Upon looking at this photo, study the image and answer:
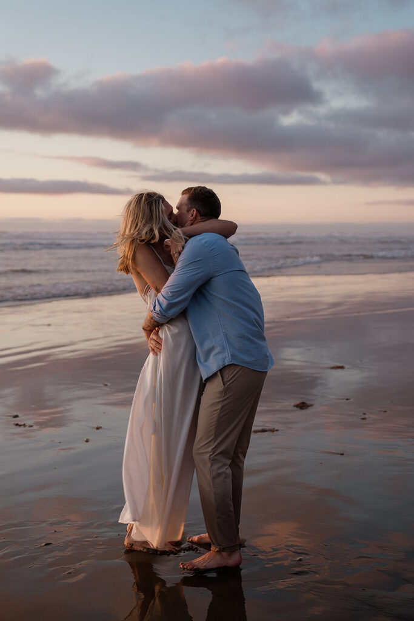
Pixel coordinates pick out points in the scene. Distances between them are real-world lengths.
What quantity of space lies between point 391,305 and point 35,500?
9.62 metres

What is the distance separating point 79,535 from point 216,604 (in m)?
0.98

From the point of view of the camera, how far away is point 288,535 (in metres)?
3.36

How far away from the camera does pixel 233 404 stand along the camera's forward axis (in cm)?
305

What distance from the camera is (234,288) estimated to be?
305cm

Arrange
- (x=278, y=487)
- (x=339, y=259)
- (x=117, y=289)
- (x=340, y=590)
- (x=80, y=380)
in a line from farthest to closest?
1. (x=339, y=259)
2. (x=117, y=289)
3. (x=80, y=380)
4. (x=278, y=487)
5. (x=340, y=590)

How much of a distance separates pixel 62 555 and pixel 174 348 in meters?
1.21

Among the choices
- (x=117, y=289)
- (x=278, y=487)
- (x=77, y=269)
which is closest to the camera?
(x=278, y=487)

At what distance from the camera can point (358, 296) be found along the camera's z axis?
1365 cm

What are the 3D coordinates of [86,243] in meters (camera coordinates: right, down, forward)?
(-7.99, -4.46, 40.94)

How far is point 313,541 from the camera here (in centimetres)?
328

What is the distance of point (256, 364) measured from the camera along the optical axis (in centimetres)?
307

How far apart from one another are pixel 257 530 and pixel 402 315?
8127 mm

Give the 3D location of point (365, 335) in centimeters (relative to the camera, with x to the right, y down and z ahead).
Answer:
(234, 37, 904)

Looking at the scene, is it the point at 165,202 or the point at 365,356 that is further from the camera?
the point at 365,356

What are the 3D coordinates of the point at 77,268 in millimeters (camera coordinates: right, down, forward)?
(-4785, -1539, 22781)

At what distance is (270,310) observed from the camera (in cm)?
1200

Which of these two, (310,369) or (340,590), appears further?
(310,369)

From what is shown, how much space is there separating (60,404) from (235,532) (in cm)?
325

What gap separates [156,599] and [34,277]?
58.5 feet

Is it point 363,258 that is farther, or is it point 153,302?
point 363,258

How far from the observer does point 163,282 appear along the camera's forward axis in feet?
10.6

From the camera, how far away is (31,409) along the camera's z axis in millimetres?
5801
